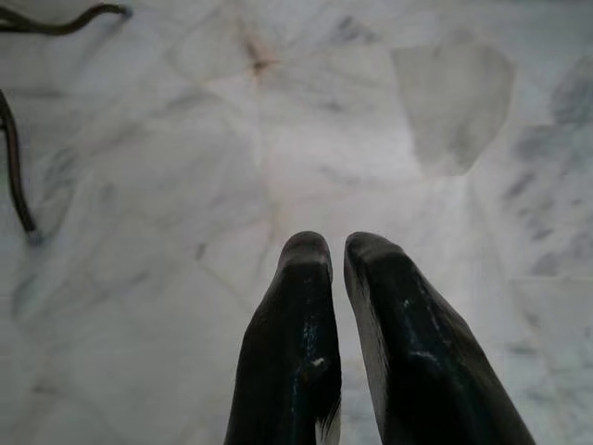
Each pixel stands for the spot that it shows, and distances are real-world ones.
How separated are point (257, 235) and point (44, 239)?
0.49 m

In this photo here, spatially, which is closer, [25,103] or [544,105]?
[544,105]

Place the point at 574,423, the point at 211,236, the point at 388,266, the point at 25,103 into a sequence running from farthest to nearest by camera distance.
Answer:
1. the point at 25,103
2. the point at 211,236
3. the point at 574,423
4. the point at 388,266

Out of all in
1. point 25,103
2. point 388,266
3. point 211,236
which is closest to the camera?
point 388,266

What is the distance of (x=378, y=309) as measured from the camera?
0.212 ft

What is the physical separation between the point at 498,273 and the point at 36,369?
3.258ft

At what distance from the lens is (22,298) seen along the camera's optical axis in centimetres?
82.9

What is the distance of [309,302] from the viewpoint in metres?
0.06

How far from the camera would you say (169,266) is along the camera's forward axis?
2.618 ft

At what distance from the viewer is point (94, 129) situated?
88.7 centimetres

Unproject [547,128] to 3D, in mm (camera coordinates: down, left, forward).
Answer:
(-192, -536, 798)

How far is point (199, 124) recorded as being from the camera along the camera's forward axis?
861 millimetres

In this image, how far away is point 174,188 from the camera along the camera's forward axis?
826mm

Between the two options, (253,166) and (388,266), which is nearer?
(388,266)

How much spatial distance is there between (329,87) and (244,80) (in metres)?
0.20

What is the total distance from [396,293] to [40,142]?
1062 millimetres

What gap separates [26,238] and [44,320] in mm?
188

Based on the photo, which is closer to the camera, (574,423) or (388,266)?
(388,266)

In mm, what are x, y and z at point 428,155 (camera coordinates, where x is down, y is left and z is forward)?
(-133, -279, 793)

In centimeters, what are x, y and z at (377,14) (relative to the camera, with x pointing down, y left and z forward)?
(-49.8, -19.6, 90.9)

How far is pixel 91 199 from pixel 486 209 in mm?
855

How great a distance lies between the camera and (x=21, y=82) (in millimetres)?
957

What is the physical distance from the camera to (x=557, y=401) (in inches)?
24.13
